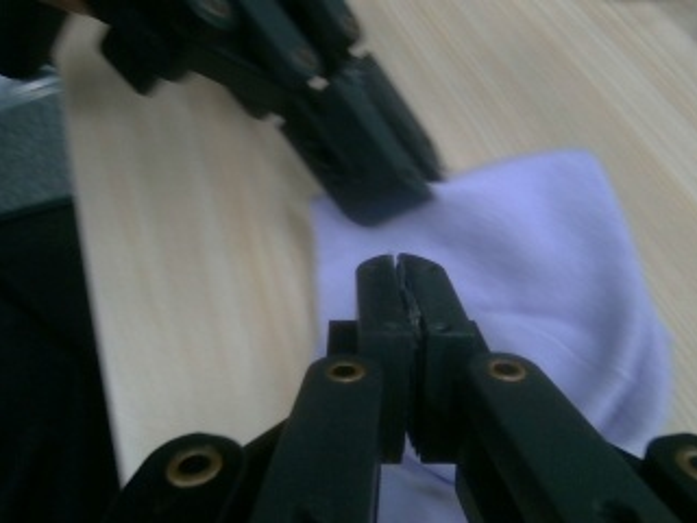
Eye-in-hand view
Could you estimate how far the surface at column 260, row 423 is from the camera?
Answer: The depth is 126 mm.
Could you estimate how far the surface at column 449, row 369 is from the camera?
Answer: The depth is 67 mm.
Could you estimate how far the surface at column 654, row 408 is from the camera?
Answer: The depth is 122 mm.
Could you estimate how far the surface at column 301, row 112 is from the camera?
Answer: The depth is 115 mm.
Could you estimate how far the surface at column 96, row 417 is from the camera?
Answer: The depth is 220 mm.
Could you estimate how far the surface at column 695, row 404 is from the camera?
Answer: The depth is 125 mm.
